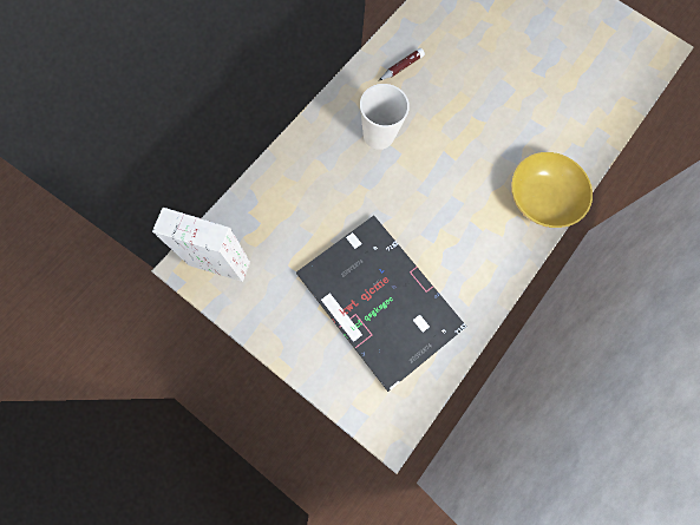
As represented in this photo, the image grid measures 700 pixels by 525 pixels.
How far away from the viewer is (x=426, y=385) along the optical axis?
0.79m

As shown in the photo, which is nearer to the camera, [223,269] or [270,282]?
[223,269]

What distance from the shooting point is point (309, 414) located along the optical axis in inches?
59.92

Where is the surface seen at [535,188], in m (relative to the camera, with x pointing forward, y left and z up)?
(0.887, -0.336, 0.135)

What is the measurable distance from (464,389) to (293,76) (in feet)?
3.61

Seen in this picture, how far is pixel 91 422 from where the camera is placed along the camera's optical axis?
0.89 m

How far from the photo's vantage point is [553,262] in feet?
5.53

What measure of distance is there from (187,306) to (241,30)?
874mm

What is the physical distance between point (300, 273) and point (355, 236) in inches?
4.48

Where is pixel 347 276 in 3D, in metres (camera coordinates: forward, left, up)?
(0.821, 0.004, -0.024)

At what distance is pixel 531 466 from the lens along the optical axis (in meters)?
0.89

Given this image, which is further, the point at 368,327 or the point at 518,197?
the point at 518,197

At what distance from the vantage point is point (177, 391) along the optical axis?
152.4 cm

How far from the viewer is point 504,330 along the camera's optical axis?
5.300ft

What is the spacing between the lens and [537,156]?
0.87 metres

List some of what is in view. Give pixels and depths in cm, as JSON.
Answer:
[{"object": "box", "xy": [202, 243], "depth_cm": 65.3}, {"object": "marker", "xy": [403, 64], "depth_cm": 93.0}, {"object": "bowl", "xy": [551, 190], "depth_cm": 88.8}, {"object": "book", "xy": [381, 302], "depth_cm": 81.2}]

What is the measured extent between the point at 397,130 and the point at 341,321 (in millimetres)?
337

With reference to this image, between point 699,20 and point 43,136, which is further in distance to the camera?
point 699,20
